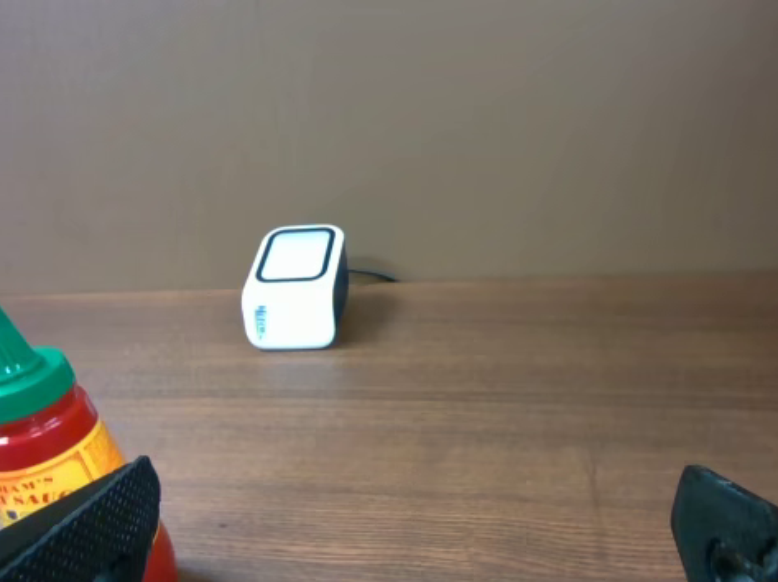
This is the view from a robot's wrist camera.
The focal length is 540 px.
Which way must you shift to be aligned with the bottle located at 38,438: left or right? Hmm, left.
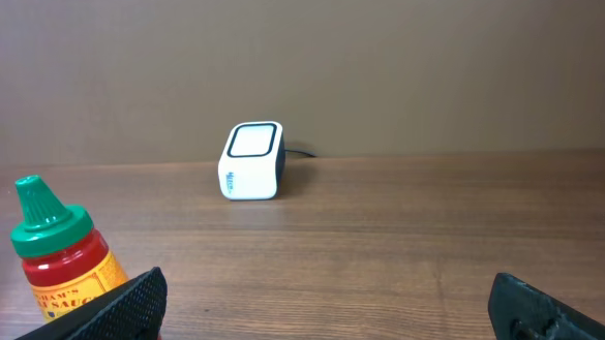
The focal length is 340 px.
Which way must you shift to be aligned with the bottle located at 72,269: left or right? Hmm, left.
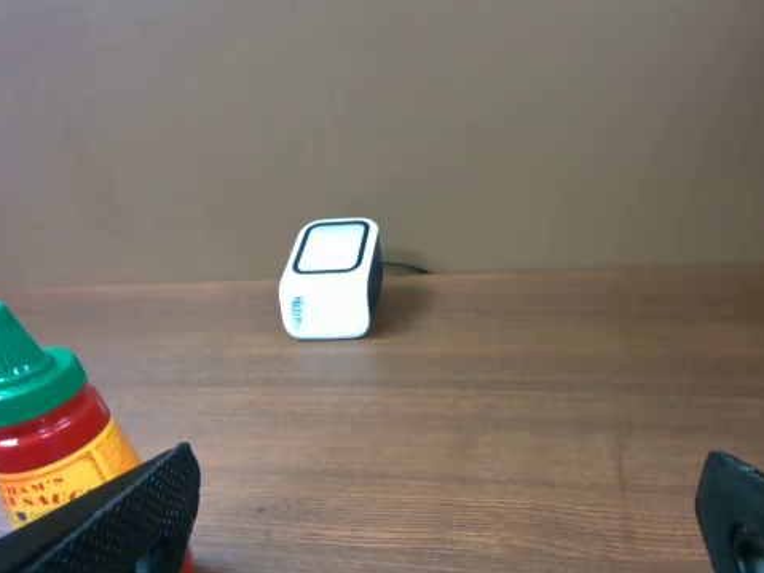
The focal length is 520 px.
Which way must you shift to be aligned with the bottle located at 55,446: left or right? Hmm, left.
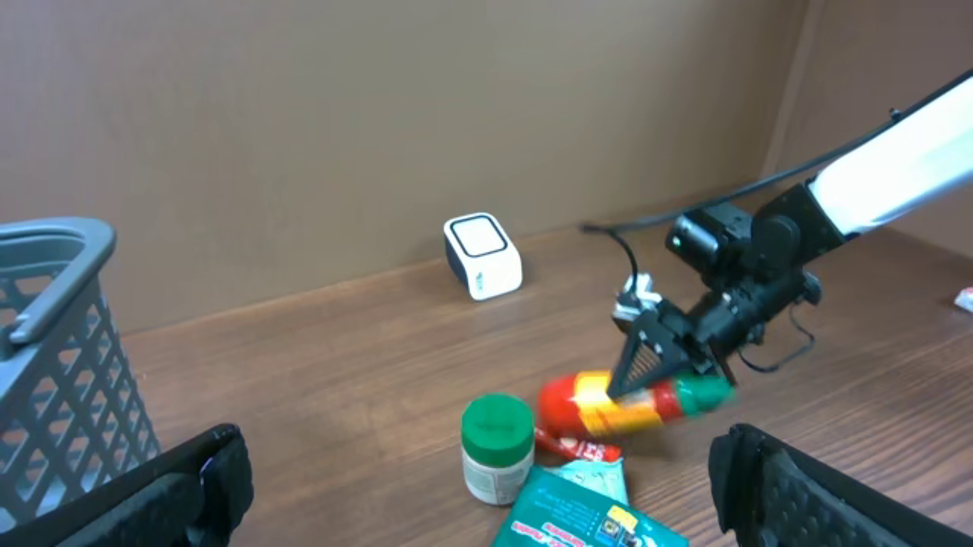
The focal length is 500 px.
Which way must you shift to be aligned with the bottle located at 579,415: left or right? Hmm, right.
